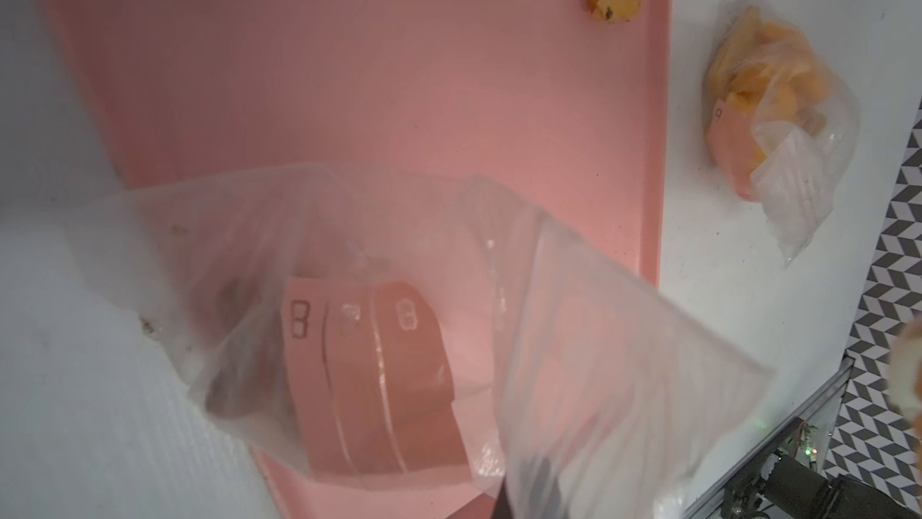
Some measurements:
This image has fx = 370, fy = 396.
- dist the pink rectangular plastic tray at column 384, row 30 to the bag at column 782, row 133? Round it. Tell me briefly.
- ~21 cm
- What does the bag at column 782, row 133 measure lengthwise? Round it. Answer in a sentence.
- It measures roughly 11 cm.
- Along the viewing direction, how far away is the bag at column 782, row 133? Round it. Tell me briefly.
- Depth: 20 cm.
